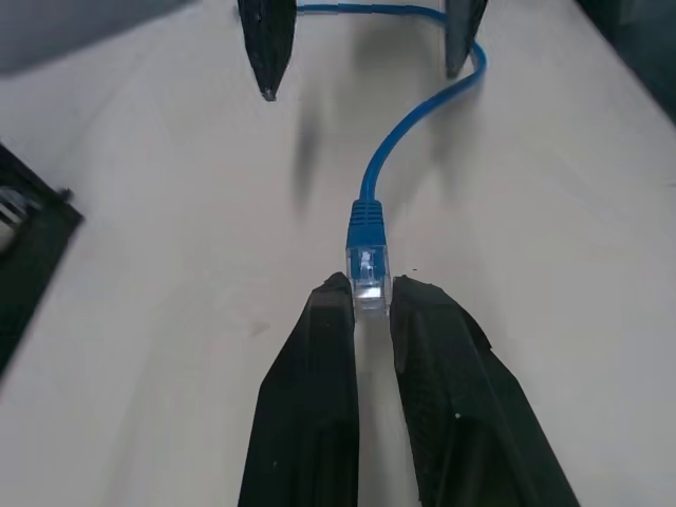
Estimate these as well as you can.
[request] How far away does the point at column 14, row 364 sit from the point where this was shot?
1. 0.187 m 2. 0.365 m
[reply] 1. 0.187 m
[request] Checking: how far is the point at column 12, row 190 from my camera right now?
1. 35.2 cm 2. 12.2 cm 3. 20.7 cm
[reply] 3. 20.7 cm
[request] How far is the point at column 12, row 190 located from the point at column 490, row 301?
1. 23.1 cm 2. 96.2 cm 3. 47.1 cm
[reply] 1. 23.1 cm
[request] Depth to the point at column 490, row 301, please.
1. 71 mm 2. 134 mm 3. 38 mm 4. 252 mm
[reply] 2. 134 mm
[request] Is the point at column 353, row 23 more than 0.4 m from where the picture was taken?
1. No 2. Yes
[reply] 1. No
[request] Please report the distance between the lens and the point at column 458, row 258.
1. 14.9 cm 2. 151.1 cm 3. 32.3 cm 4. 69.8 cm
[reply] 1. 14.9 cm
